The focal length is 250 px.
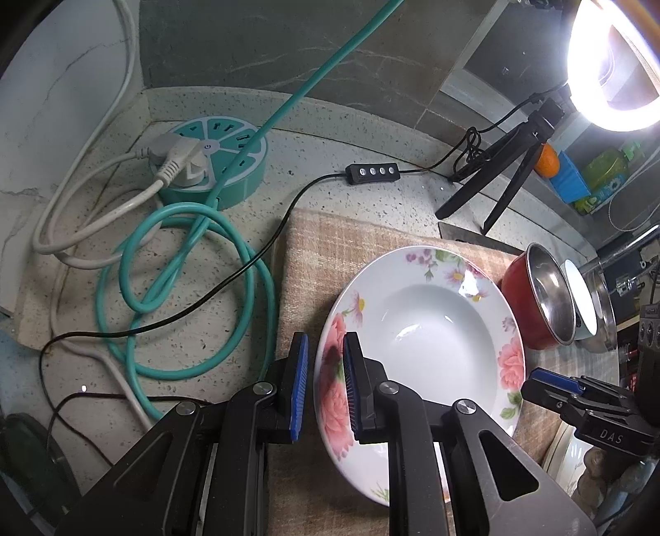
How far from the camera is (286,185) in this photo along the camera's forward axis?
0.239m

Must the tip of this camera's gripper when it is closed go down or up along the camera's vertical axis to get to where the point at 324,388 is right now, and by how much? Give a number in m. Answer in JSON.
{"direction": "down", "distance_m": 0.021}

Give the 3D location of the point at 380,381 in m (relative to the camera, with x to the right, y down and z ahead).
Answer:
(0.020, 0.039, 0.085)

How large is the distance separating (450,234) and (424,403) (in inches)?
10.00

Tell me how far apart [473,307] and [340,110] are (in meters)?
0.252

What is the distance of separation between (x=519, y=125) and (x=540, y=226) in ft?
1.146

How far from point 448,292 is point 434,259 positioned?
0.029 m

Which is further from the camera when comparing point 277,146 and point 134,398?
point 277,146

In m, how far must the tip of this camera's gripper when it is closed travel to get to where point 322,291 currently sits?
0.043

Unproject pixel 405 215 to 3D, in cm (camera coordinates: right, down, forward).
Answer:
(9.0, -6.5, 27.0)

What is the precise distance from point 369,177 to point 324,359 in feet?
0.691

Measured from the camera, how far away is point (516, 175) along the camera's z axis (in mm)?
219

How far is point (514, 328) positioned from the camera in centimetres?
16.6

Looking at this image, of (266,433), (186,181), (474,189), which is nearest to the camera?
(266,433)

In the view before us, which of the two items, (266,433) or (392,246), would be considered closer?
(266,433)

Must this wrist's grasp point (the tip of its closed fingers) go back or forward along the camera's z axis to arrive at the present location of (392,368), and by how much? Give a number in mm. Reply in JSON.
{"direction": "forward", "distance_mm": 26}

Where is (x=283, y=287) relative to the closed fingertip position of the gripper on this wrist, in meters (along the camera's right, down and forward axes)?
(-0.027, -0.026, 0.028)

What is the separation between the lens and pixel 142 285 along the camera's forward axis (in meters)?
0.164

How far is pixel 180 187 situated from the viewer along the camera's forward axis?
0.173 m

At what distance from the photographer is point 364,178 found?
25.9cm

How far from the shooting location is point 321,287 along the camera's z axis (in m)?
0.169

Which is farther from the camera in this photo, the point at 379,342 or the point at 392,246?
the point at 392,246

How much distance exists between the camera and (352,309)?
0.139m

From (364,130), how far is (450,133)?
4.76 inches

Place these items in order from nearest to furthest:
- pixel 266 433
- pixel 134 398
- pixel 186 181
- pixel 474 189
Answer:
pixel 266 433, pixel 134 398, pixel 186 181, pixel 474 189

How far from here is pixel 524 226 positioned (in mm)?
369

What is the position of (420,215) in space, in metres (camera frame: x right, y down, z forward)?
(0.110, -0.068, 0.277)
